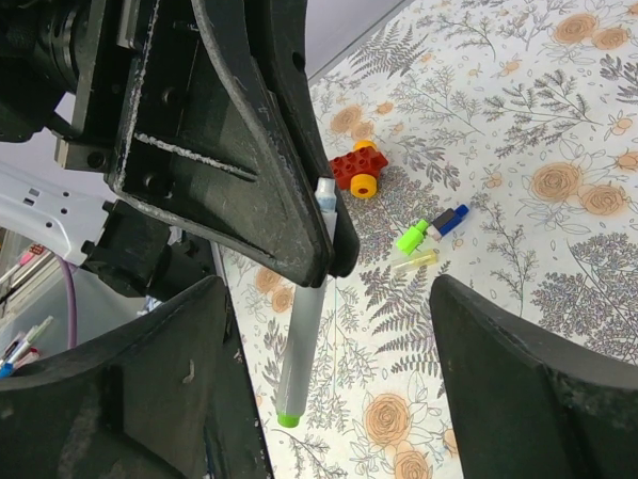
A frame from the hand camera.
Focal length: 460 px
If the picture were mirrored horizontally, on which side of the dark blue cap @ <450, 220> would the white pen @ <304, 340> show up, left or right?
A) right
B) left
A)

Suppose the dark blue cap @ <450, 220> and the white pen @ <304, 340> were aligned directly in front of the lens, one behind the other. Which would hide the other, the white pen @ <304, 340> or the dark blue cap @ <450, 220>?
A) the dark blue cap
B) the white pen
B)

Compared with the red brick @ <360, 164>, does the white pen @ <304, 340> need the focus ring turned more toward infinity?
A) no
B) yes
A)

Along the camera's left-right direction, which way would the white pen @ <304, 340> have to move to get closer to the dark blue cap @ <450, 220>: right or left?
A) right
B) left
A)

